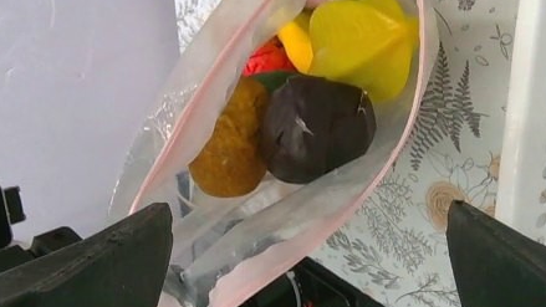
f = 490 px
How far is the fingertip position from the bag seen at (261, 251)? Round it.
6 centimeters

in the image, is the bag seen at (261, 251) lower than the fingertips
yes

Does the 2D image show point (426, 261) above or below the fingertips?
below

